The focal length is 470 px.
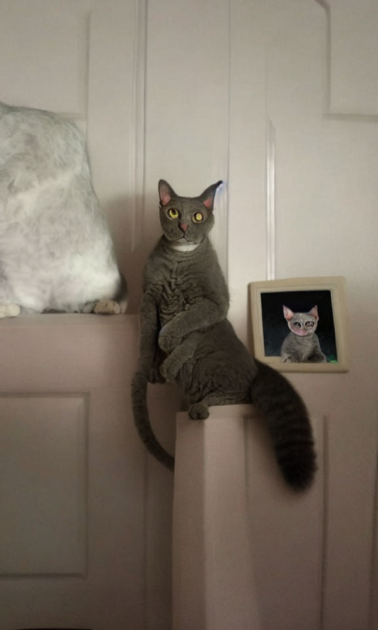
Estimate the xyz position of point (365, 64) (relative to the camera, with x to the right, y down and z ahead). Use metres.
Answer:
(0.48, -0.68, 1.29)

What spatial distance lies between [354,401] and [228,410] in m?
0.32

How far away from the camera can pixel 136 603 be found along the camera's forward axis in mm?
1157

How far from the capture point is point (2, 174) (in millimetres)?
1102

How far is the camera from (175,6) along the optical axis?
1267mm

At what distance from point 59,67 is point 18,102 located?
15 centimetres

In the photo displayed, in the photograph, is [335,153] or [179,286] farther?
[335,153]

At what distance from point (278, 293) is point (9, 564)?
37.2 inches

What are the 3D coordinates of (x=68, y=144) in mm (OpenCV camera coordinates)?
(-300, -424, 1171)

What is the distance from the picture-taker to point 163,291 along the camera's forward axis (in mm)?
1088

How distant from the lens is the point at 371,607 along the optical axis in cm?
105

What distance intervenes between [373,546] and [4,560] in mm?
870

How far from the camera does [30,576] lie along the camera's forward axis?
1141mm

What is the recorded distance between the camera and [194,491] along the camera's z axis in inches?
38.0

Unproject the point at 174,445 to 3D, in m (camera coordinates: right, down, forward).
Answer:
(-0.04, 0.33, 1.19)

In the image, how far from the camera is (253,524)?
99 cm

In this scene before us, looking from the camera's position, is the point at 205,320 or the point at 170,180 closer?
the point at 205,320

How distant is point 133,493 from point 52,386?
1.10 ft

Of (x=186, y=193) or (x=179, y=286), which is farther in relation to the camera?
(x=186, y=193)

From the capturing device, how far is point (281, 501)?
3.27 feet

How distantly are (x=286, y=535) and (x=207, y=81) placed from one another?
3.76 ft
